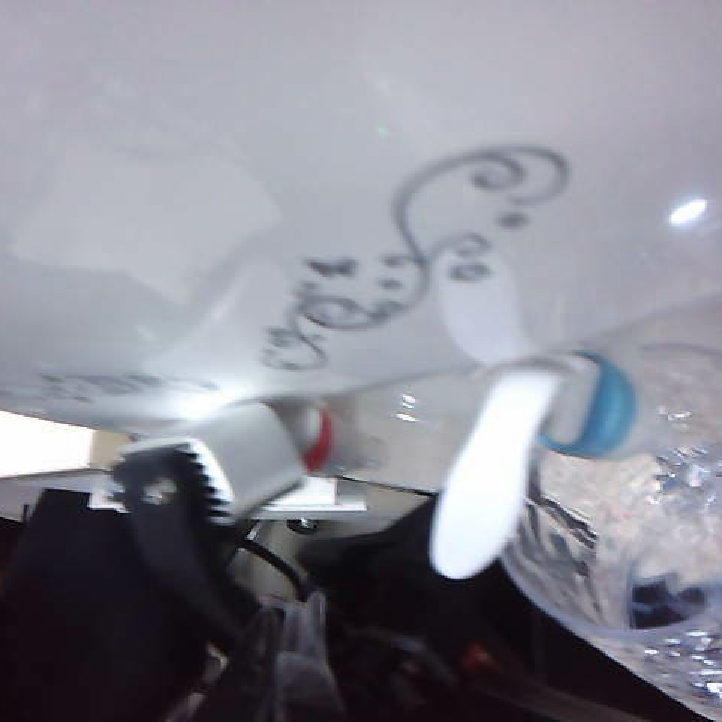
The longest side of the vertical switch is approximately 49 mm.
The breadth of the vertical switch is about 18 mm.
